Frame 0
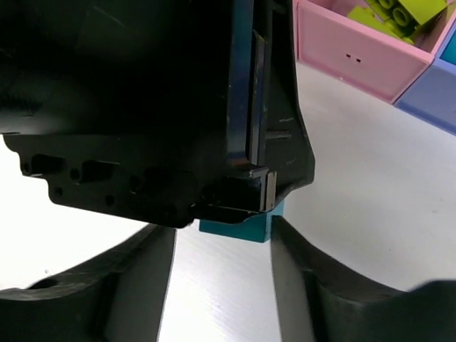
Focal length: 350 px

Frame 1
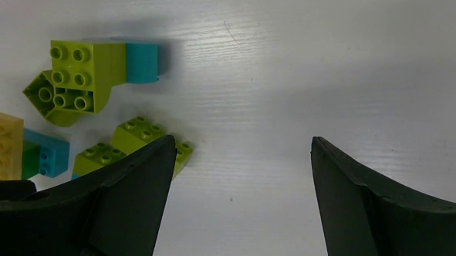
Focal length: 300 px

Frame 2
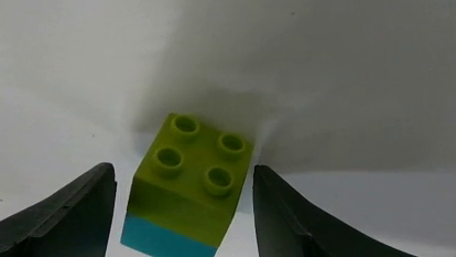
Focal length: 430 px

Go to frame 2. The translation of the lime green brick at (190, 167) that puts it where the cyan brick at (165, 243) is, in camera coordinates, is 0.8 cm to the left, 2.6 cm down and 0.8 cm forward.
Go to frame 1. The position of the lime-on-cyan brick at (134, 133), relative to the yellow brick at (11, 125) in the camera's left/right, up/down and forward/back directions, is 10.3 cm to the right, 0.7 cm down and 0.4 cm forward.
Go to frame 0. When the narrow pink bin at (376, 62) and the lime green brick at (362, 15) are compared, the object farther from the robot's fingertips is the lime green brick.
